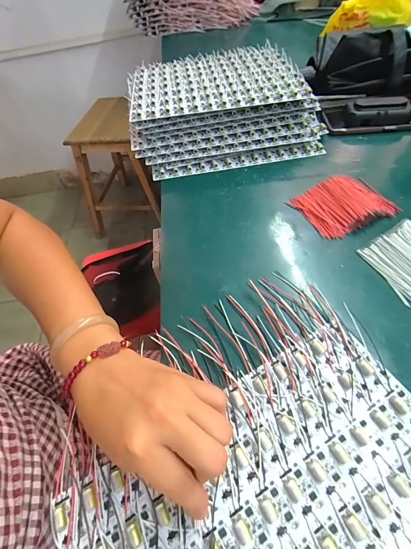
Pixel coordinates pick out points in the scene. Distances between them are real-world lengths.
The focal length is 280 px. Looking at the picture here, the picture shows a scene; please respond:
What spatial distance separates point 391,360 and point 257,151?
35.4 cm

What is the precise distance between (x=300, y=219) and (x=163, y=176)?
0.747 ft

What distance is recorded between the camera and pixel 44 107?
1.26m

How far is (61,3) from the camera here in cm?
98.8

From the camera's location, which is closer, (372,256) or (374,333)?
(374,333)

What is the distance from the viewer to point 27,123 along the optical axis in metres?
1.30

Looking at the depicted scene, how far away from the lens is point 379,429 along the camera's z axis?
238mm

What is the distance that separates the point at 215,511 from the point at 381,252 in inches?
11.81

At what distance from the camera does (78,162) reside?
107.7 cm

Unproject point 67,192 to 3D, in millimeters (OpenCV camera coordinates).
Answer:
(-813, -486, 1639)

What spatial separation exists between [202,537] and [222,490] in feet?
0.10

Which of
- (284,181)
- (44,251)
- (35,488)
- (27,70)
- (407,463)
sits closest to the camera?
(407,463)

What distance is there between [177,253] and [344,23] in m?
0.74

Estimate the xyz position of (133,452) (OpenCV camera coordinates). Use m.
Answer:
(-0.042, 0.104, 0.172)

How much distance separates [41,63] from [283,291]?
4.778 ft

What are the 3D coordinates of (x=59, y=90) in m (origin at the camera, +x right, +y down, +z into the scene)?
(-0.649, -0.820, 1.211)

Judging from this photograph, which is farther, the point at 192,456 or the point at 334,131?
the point at 334,131

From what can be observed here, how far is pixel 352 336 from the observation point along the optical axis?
11.23 inches

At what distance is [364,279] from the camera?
1.056 ft

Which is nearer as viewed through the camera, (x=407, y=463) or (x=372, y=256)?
(x=407, y=463)

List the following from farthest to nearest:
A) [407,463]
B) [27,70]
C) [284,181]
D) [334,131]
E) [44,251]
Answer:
[27,70]
[334,131]
[284,181]
[44,251]
[407,463]

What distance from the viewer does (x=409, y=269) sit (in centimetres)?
31.1

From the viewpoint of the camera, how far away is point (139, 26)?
90.3 centimetres
